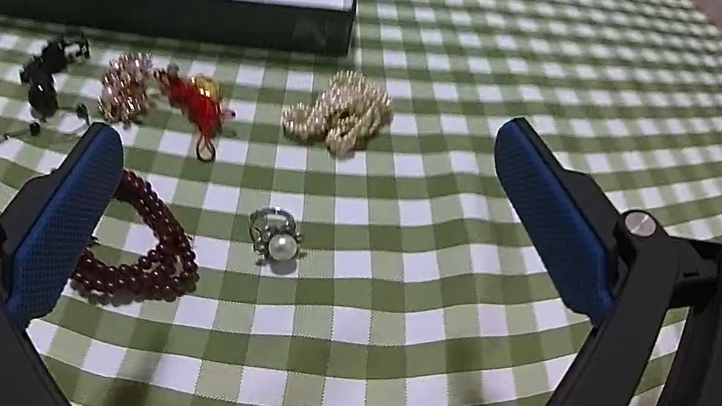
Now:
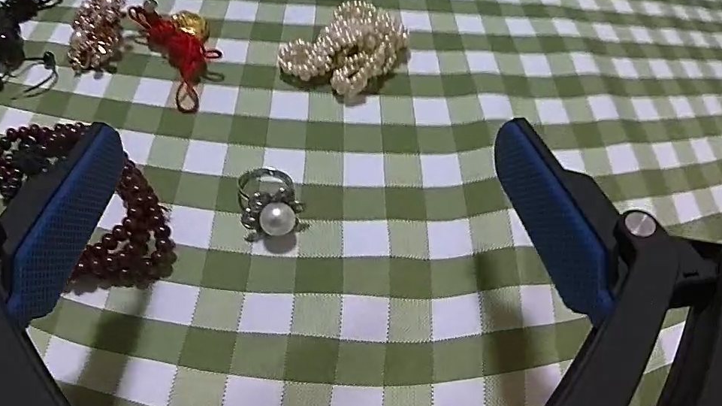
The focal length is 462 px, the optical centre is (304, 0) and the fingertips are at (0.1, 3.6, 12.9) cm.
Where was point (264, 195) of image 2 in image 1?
[272, 228]
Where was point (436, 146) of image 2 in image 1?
[411, 194]
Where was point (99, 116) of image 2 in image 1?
[129, 161]
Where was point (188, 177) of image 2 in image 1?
[207, 214]
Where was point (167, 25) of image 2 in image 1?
[186, 87]
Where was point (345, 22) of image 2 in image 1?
[338, 90]
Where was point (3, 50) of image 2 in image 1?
[39, 100]
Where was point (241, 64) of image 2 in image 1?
[250, 122]
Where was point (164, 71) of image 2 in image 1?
[185, 126]
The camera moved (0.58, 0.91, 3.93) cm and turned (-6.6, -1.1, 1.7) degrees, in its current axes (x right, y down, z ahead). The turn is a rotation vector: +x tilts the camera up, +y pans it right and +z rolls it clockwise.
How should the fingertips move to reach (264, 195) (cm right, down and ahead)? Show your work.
In image 1: (272, 228)
Lens distortion: too large to triangulate
Estimated depth ≈ 13.1 cm
Right of the camera ≈ -1.2 cm
Down from the camera ≈ 5.9 cm
Offset = (right, down, depth) - fingertips = (-1.2, 5.9, 13.1) - (0.1, 3.6, 12.9) = (-1.3, 2.3, 0.2) cm
Between the fingers? no
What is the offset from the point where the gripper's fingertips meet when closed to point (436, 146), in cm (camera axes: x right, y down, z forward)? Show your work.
In image 1: (411, 194)
Lens distortion: too large to triangulate
Estimated depth ≈ 16.4 cm
Right of the camera ≈ 5.0 cm
Down from the camera ≈ 5.6 cm
Offset = (right, down, depth) - fingertips = (5.0, 5.6, 16.4) - (0.1, 3.6, 12.9) = (4.9, 2.0, 3.5) cm
Between the fingers? no
